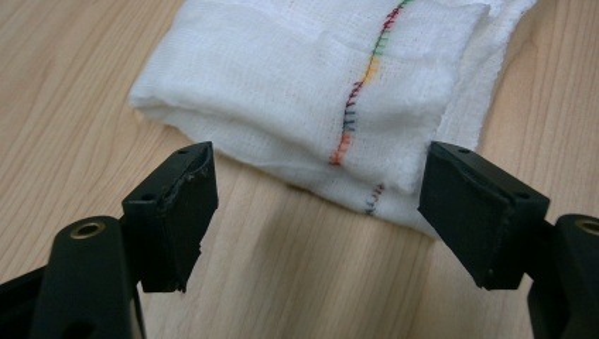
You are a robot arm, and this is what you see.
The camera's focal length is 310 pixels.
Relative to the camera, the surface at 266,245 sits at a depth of 12.0 cm.
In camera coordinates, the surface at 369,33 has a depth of 10.8 cm.
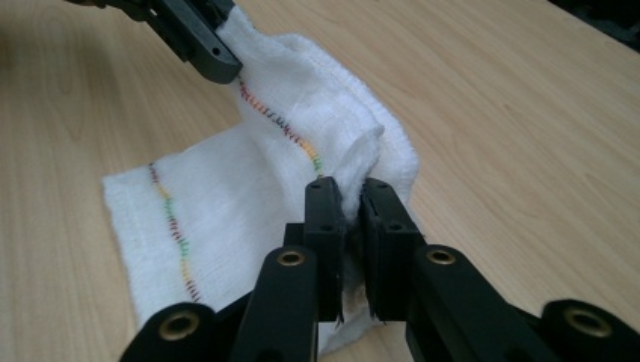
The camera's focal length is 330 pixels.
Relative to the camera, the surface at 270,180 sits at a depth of 19.6 cm.
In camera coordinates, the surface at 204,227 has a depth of 18.3 cm.
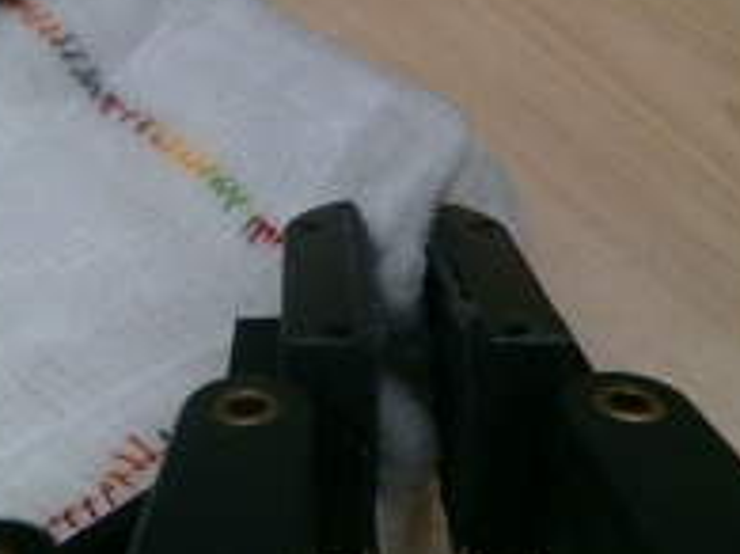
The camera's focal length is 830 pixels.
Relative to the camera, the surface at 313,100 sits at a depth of 12.5 cm.
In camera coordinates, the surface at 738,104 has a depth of 14.6 cm.
